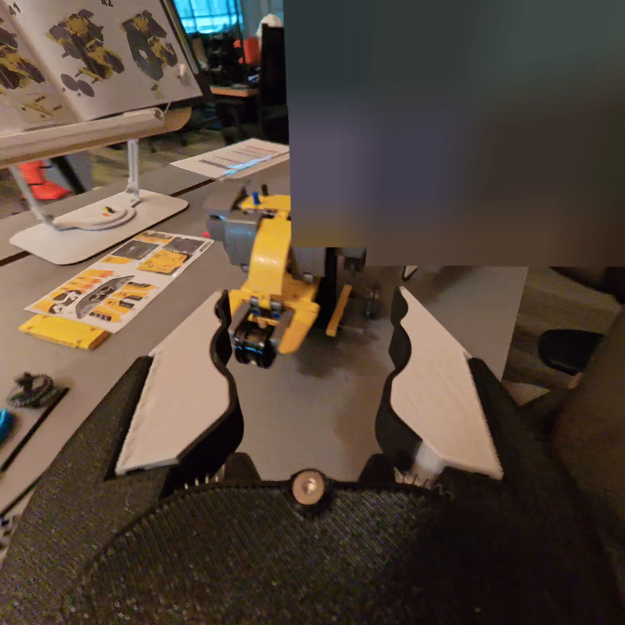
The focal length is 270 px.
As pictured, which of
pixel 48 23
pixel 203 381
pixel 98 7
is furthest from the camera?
pixel 98 7

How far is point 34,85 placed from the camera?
28.7 cm

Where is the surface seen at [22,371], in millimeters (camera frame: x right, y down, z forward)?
(-264, 53, 246)

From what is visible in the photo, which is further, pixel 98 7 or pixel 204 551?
pixel 98 7

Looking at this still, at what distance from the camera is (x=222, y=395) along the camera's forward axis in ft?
0.246

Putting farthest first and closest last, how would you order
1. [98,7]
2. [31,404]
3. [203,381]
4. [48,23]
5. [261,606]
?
1. [98,7]
2. [48,23]
3. [31,404]
4. [203,381]
5. [261,606]

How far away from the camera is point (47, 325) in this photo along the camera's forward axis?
0.903 feet

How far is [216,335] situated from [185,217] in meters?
0.438

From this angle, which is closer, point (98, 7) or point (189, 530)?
point (189, 530)

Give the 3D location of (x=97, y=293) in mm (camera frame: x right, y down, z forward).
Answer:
(-256, -23, 322)

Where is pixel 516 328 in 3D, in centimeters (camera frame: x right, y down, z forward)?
(92.8, 7.3, 124.4)

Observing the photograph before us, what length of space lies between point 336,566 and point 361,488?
0.042ft

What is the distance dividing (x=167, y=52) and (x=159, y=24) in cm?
2.8

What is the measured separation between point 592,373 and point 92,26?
0.611 meters

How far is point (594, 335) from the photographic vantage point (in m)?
0.362

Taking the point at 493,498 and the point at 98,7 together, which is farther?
the point at 98,7

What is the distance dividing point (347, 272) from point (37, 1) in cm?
41.9

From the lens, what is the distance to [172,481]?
5.7 centimetres

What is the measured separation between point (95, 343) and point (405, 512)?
0.312 metres

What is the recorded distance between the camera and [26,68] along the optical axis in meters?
0.281

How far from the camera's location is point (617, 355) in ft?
0.683

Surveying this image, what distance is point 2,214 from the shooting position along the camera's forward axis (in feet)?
7.114

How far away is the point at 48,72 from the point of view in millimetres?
294
